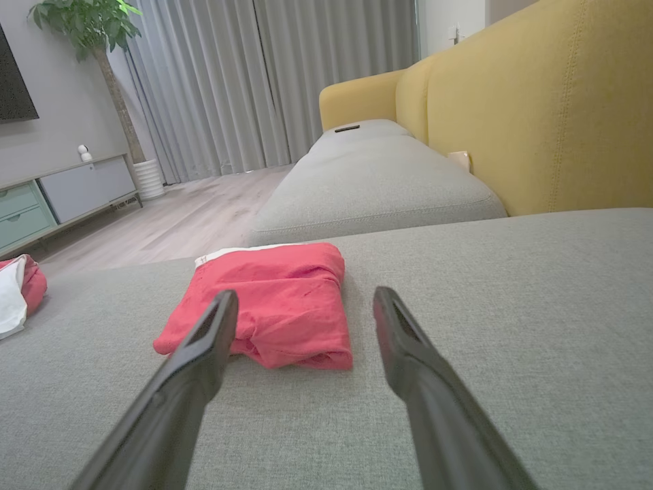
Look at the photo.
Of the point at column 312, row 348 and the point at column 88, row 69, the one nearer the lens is the point at column 312, row 348.
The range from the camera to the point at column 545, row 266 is 33 cm.
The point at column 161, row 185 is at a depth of 344 cm.
